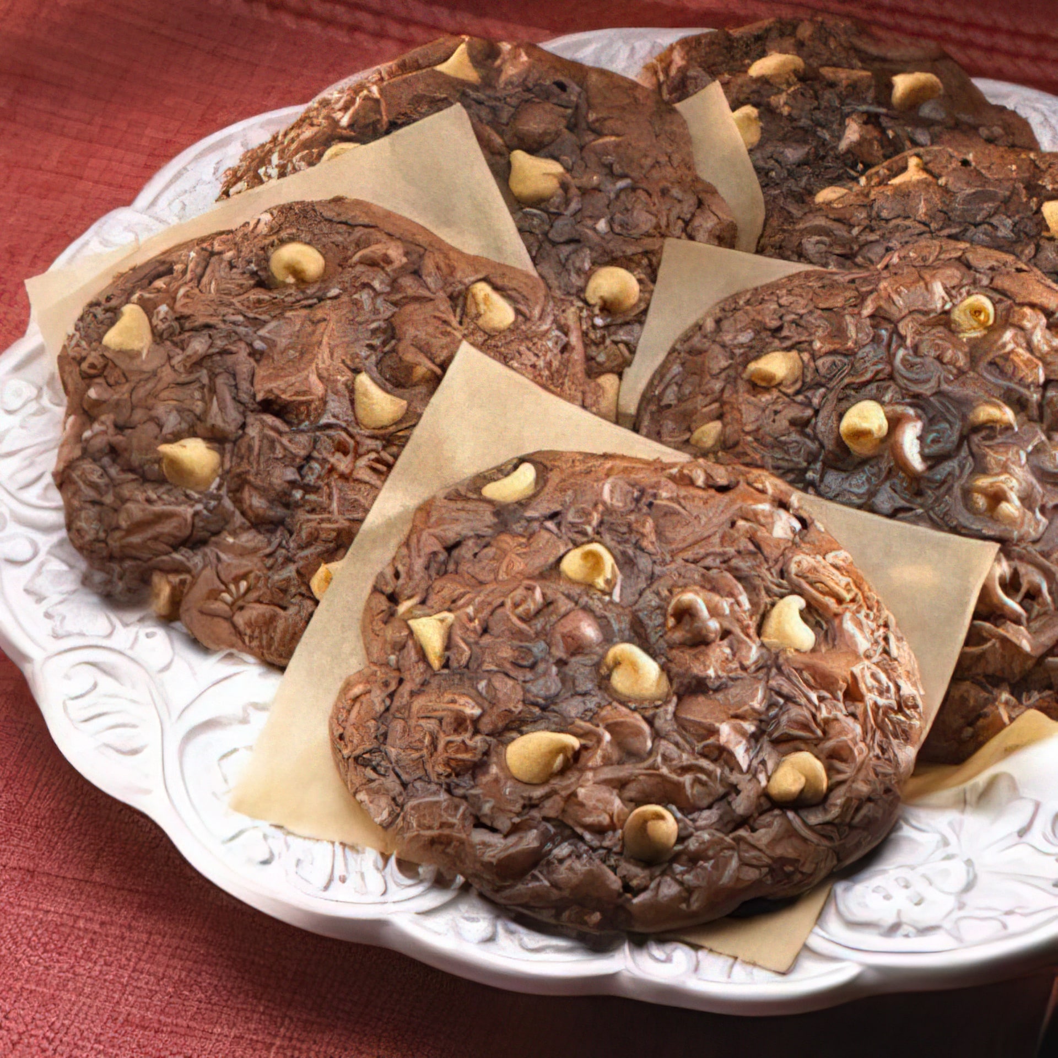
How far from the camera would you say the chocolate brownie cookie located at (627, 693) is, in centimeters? about 25.0 cm
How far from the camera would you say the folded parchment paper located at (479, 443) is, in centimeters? about 28.8 cm
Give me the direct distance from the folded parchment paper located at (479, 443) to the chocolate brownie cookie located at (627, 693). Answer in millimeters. about 58 mm
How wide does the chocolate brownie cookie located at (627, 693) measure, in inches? about 3.2 in
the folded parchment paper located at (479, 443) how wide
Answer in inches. about 3.6 in
